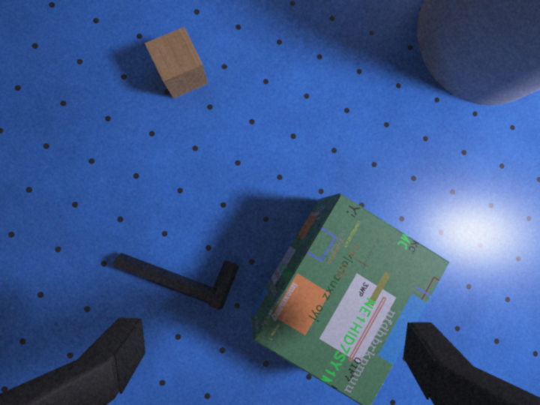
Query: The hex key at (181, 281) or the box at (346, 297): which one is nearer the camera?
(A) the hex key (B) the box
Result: (B) the box
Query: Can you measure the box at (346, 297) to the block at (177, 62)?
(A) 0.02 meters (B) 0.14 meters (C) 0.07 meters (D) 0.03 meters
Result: (B) 0.14 meters
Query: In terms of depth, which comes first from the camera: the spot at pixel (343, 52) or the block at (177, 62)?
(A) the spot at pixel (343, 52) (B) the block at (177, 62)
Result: (B) the block at (177, 62)
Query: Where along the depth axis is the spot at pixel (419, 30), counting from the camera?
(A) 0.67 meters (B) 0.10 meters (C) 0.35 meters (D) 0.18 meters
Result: (D) 0.18 meters
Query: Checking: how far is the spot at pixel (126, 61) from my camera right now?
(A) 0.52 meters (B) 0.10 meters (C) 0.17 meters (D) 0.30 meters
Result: (C) 0.17 meters
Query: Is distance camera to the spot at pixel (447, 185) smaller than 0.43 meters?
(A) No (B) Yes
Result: (B) Yes
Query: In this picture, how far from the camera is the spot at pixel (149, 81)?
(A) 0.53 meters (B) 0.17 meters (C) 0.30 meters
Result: (B) 0.17 meters
